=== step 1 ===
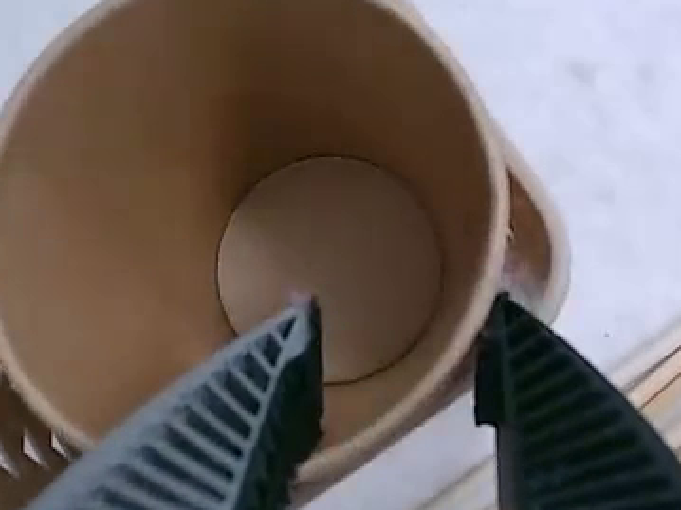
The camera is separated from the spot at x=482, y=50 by 0.27 meters.
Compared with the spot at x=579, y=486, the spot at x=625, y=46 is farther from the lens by 0.17 meters.
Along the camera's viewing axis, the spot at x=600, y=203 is 0.26 meters out.
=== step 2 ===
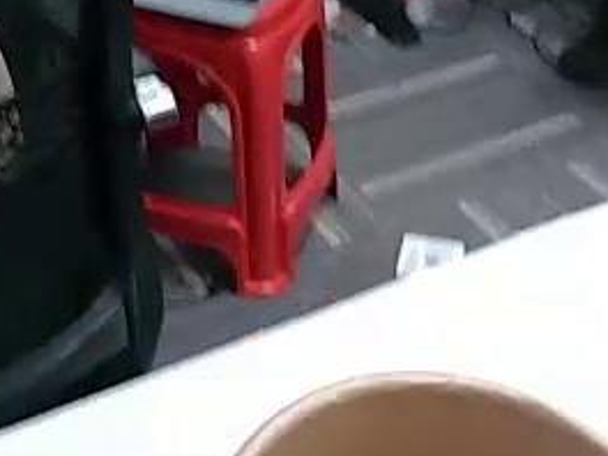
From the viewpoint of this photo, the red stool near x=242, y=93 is 0.88 meters away.
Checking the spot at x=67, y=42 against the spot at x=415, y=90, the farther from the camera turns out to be the spot at x=415, y=90.
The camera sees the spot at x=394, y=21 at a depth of 1.28 meters.
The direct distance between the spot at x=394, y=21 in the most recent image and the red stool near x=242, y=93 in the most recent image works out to 0.45 meters.
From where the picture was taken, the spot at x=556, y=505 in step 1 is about 0.09 meters away.
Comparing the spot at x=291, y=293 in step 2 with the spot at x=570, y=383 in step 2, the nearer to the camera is the spot at x=570, y=383 in step 2.
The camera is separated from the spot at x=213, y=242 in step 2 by 0.96 meters.
